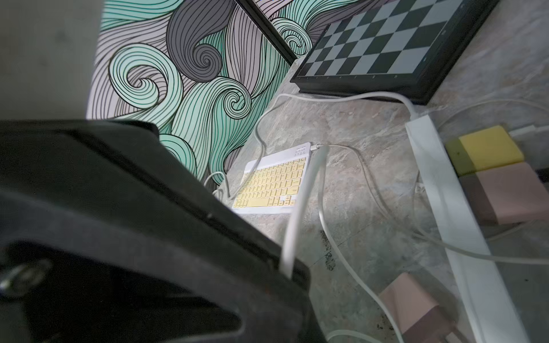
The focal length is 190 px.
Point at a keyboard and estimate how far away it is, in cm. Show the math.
Location: (269, 194)
Edge pixels: (257, 213), (304, 143)
Size in pixels = √((304 - 257)² + (213 - 143)²) = 84 px
True size ≈ 18.0 cm
Depth = focal length · true size / size in pixels = 190 · 18.0 / 84 = 40.7 cm
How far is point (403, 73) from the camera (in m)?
0.271
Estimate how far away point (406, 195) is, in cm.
23.3
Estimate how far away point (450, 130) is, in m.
0.231
